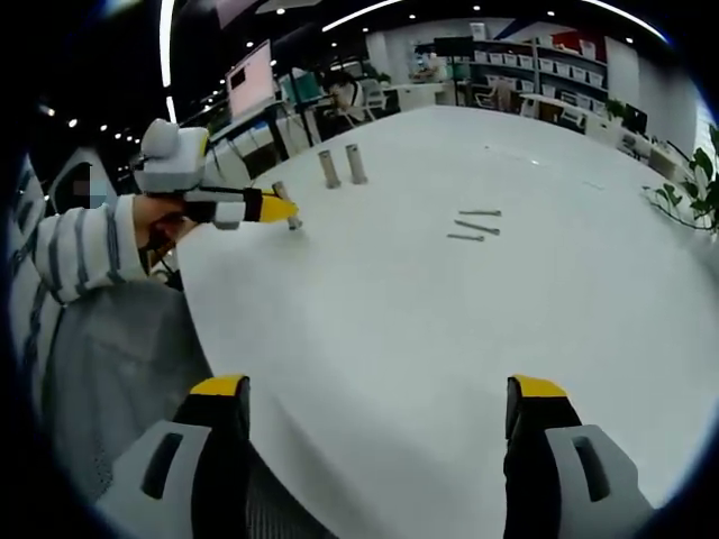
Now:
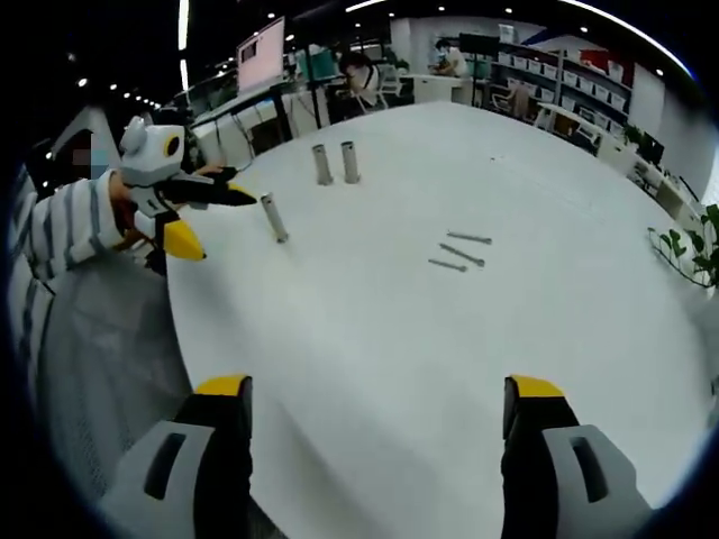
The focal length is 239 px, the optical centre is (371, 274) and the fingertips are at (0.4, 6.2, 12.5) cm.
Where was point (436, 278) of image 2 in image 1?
[456, 249]
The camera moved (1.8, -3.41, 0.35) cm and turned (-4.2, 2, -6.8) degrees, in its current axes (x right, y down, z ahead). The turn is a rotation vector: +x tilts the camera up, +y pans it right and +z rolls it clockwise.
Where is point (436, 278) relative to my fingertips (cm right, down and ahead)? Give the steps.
Match in image 1: (456, 249)
Lens distortion: small
Corrected for the turn = (456, 249) rotated by (4.2, -2, 6.8) degrees = (451, 241)
Parallax in y = 241 - 278 = -37 px
Pixels from centre = 241 - 274 = -33 px
Depth = (focal length * move down - pixels from centre * move ahead) / parallax = (239 * (-3.41) - (-33) * 0.35) / (-37) = (-814.99 - (-11.55)) / (-37) = -803.44 / (-37) = 21.7 cm
Right of the camera: about 6.1 cm
Down from the camera: about 0.3 cm
From the fingertips = (right, down, depth) - fingertips = (6.1, 0.3, 21.7) - (0.4, 6.2, 12.5) = (5.7, -5.9, 9.2) cm
Between the fingers? no
